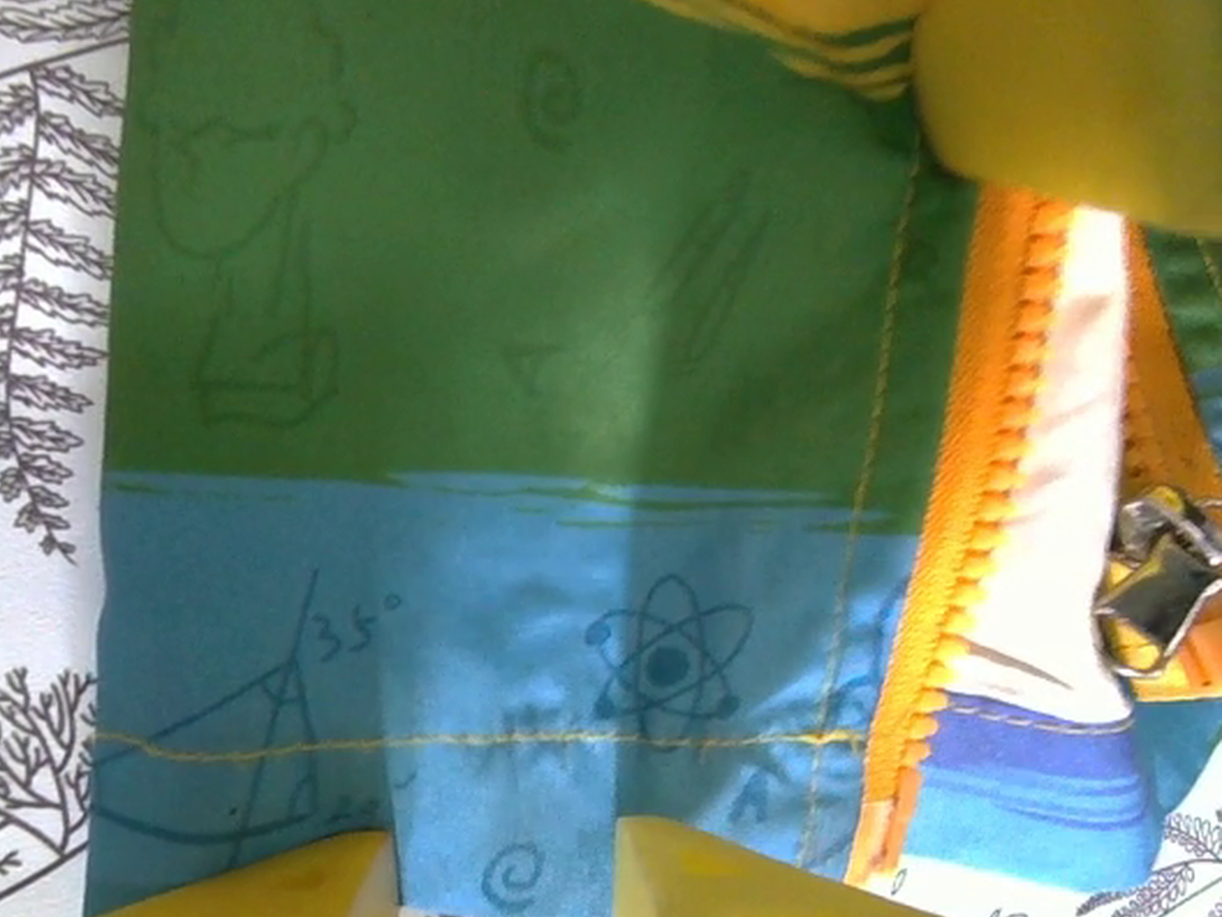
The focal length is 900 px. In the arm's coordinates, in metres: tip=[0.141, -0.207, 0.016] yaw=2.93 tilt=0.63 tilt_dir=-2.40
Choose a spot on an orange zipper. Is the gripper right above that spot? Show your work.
Orange zipper: pixel (1014, 274)
Going straight down, the gripper lands at: (505, 865)
Offset right in the image ≈ 0.057 m
Offset up in the image ≈ 0.063 m
Image right, in the arm's axes = (cos(yaw), sin(yaw)) = (cos(2.93), sin(2.93)) = (-0.978, 0.210)
Image up, in the arm's axes = (-sin(yaw), cos(yaw)) = (-0.210, -0.978)
Move = offset right × image right + offset up × image up = 0.057 × (-0.978, 0.210) + 0.063 × (-0.210, -0.978) = (-0.069, -0.050) m
New position = tip + move = (0.141, -0.207) + (-0.069, -0.050) = (0.072, -0.257) m
Length of the move = √((-0.069)² + (-0.050)²) = 0.085 m
Lined up (within 0.02 m)? 0.085 ≥ 0.02, so no
